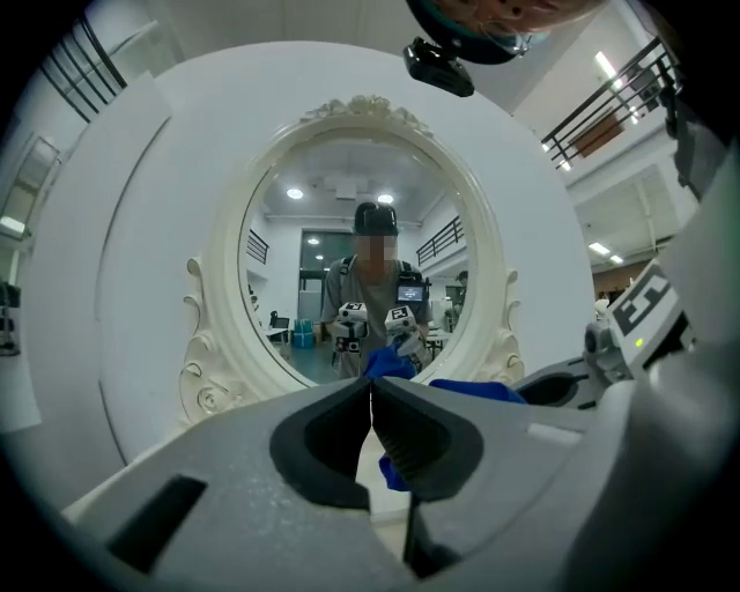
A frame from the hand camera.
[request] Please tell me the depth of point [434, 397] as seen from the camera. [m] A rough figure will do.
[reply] Around 0.08 m.
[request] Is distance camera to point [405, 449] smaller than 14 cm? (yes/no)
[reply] Yes.
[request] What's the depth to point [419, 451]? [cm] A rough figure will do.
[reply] Around 6 cm.
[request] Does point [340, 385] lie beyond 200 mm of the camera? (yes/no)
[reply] No.
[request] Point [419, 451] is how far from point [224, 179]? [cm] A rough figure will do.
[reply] Around 53 cm.
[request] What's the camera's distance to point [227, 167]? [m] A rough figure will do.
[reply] Around 0.29 m.
